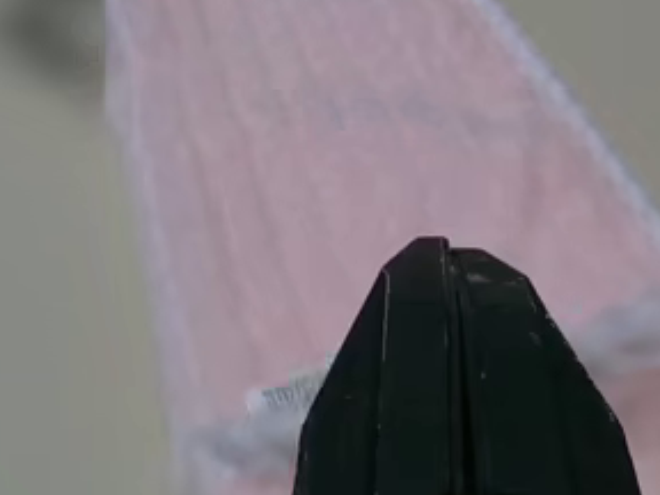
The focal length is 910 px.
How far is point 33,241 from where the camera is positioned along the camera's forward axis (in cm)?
22.6

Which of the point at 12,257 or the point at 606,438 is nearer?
the point at 606,438

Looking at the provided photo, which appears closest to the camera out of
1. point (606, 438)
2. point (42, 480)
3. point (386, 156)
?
point (606, 438)

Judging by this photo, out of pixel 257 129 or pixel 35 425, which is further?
pixel 257 129

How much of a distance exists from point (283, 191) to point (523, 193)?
59 mm

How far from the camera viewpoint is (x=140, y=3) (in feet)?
0.948

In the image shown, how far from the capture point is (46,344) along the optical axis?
7.95 inches

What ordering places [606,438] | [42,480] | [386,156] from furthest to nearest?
[386,156], [42,480], [606,438]

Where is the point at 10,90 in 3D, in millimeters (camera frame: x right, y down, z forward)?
(-97, -48, 273)

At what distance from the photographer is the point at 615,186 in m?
0.228

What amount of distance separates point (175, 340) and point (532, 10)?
183 mm

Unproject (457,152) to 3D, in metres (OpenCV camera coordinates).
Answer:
(0.033, -0.025, 0.233)

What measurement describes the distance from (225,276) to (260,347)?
2.2 centimetres

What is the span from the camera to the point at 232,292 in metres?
0.202

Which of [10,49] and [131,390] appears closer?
[131,390]

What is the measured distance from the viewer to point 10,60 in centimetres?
28.5

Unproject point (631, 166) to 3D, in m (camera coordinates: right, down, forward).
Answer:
(0.083, -0.022, 0.245)

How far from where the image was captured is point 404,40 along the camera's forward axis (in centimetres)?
27.2

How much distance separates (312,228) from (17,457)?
8.1 cm

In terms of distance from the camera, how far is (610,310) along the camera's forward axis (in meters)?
0.195

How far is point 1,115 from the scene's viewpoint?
0.866 ft

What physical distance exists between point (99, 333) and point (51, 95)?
3.88 inches

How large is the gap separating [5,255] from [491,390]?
161 mm
